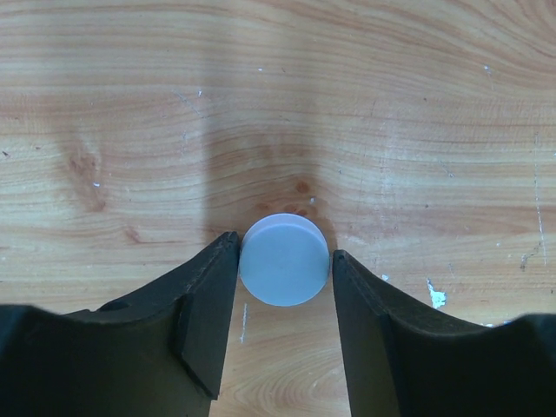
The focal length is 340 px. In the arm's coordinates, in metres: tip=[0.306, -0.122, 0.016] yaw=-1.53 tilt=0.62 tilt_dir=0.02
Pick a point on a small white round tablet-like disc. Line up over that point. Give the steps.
Small white round tablet-like disc: at (284, 260)
Going straight down, the gripper lands at: (281, 253)
Gap right in the picture ≈ 0.001 m
Gap up in the picture ≈ 0.001 m
Picture right, in the arm's axes = (cos(yaw), sin(yaw)) = (cos(-1.53), sin(-1.53)) = (0.041, -0.999)
Picture up, in the arm's axes = (-sin(yaw), cos(yaw)) = (0.999, 0.041)
Move = gap right · picture right + gap up · picture up = 0.001 · (0.041, -0.999) + 0.001 · (0.999, 0.041) = (0.001, -0.001) m
Goal = tip + move = (0.306, -0.122) + (0.001, -0.001) = (0.307, -0.123) m
Length of the move = √(0.001² + (-0.001)²) = 0.001 m
Lined up before moving (within 0.02 m)? 0.001 < 0.02, so yes
